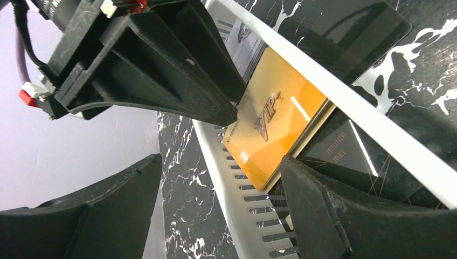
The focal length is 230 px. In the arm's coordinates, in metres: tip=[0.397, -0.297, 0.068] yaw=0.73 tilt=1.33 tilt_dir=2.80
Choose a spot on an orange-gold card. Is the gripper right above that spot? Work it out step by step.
Orange-gold card: pixel (281, 102)
Going straight down, the gripper lands at: (258, 160)
Error right in the picture: about 0.026 m
Error up in the picture: about 0.035 m
Picture right, in the arm's axes = (cos(yaw), sin(yaw)) = (cos(0.73), sin(0.73)) = (0.745, 0.667)
Picture up, in the arm's axes = (-sin(yaw), cos(yaw)) = (-0.667, 0.745)
Move = error right * picture right + error up * picture up = 0.026 * (0.745, 0.667) + 0.035 * (-0.667, 0.745) = (-0.004, 0.043) m
Goal = tip + move = (0.397, -0.297) + (-0.004, 0.043) = (0.393, -0.254) m
Distance to move = sqrt((-0.004)^2 + 0.043^2) = 0.043 m
Lined up (within 0.02 m)? 0.043 >= 0.02, so no
